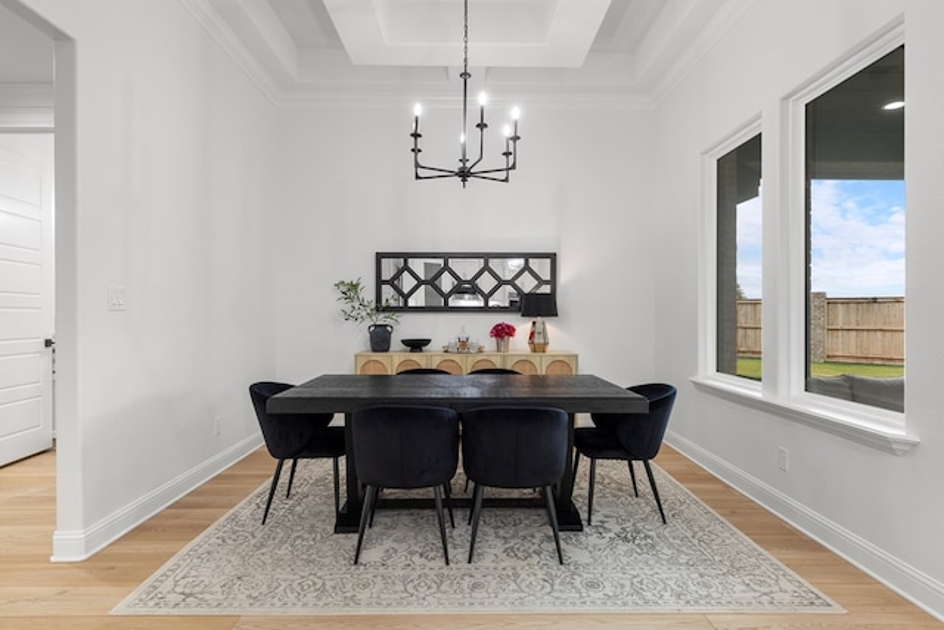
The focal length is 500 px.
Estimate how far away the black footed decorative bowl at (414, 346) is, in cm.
466.8
